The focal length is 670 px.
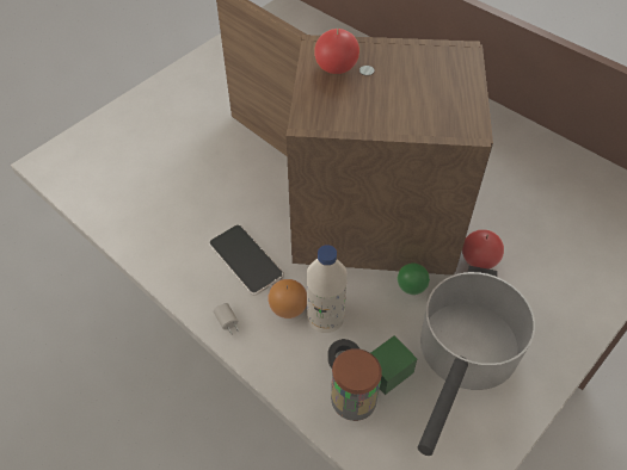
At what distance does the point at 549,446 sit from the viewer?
1.88m

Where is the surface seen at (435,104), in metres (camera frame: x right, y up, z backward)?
(0.187, 0.201, -1.039)

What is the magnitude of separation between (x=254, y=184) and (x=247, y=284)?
9.90 inches

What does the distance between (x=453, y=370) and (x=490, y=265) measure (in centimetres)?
26.4

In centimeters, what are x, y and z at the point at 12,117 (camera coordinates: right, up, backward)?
(-122.8, 48.0, -268.3)

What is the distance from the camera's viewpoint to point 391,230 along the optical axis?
1.16 m

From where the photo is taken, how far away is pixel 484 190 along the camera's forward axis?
1.37 m

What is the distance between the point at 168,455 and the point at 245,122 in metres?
0.97

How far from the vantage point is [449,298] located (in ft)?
3.90

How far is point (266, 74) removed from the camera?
1.29m

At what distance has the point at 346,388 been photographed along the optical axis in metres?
1.00

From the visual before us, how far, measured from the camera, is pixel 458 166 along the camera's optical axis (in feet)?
3.35

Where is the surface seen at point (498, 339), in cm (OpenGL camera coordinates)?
(31.5, -17.8, -116.6)

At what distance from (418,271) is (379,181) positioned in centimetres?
20.9

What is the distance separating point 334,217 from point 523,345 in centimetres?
37.2

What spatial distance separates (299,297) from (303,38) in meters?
0.44

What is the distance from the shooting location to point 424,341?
1.13 meters

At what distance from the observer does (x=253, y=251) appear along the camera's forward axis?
127.3cm
